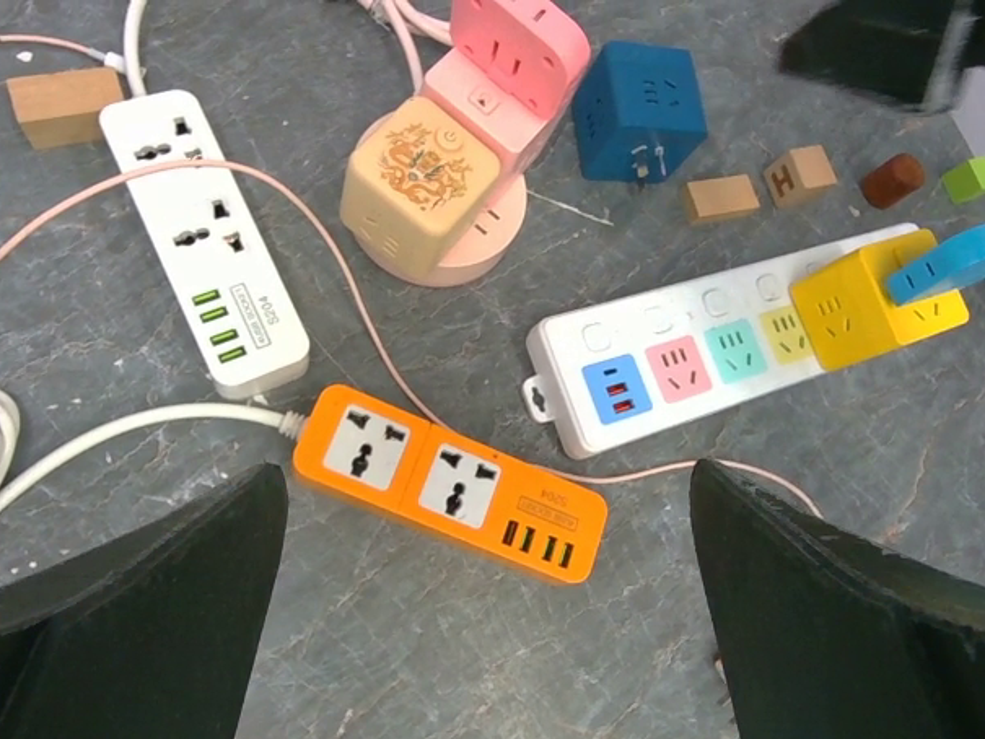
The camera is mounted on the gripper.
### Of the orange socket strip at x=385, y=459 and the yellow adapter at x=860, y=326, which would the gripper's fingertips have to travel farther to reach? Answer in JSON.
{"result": "yellow adapter"}

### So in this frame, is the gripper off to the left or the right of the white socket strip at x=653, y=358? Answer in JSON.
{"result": "left"}

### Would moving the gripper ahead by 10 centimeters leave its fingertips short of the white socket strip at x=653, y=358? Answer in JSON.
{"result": true}

